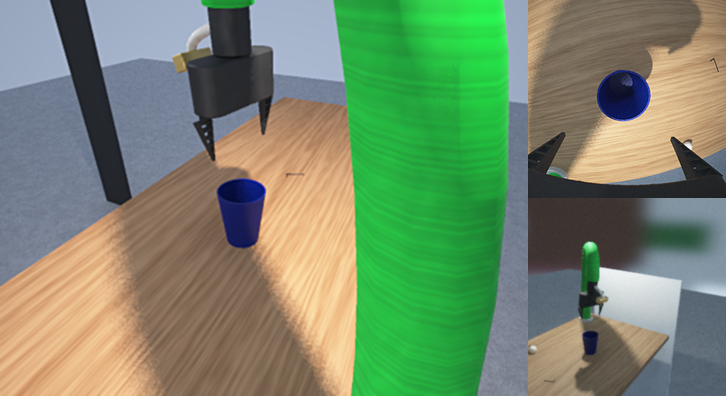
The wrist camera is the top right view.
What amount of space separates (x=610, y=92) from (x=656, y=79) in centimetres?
11.2

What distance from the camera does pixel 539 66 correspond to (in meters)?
0.259

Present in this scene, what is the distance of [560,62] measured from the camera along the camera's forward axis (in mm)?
263

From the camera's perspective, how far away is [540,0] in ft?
0.659

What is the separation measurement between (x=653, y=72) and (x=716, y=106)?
24.1cm

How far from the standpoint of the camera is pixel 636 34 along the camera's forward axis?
26.1 cm

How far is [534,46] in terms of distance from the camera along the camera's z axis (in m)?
0.240

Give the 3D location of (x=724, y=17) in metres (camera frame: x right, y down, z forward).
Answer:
(0.290, -0.234, 0.254)

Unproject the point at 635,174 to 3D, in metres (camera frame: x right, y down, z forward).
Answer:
(0.036, 0.271, 0.412)

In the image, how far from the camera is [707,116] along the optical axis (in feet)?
1.164

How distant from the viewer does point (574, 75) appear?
278 millimetres

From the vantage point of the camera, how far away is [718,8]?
0.245 metres

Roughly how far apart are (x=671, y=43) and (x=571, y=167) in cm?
47.7

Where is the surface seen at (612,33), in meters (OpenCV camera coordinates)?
(-0.029, -0.140, 0.256)

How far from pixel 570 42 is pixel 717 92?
1.379ft

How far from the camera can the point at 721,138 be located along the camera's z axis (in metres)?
0.403
